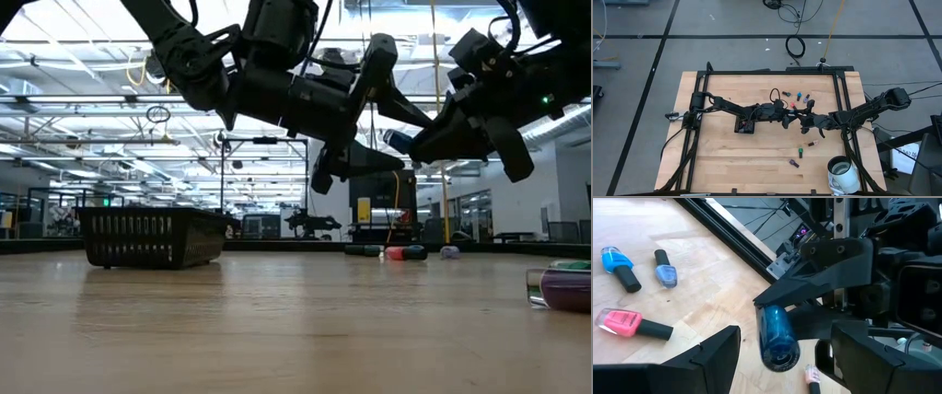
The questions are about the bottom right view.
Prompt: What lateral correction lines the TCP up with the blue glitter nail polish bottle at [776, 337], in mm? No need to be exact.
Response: 6 millimeters left

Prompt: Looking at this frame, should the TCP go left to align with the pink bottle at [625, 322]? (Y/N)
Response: Y

